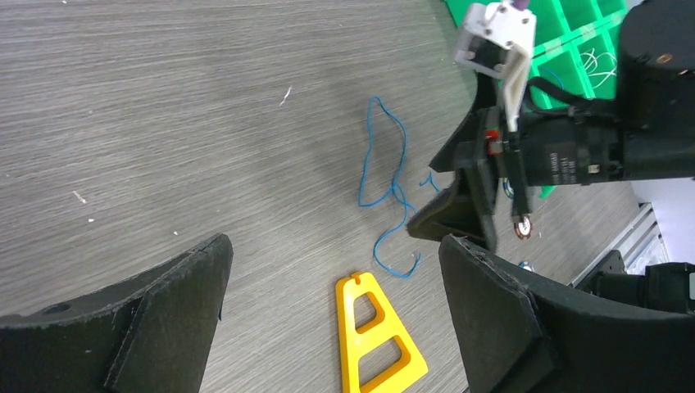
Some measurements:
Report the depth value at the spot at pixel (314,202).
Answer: 34.1 cm.
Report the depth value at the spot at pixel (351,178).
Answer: 36.6 cm.
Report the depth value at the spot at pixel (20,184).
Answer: 23.2 cm.
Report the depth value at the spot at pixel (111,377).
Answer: 6.9 cm.
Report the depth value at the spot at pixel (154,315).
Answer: 8.5 cm.
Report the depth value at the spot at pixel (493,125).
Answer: 23.3 cm.
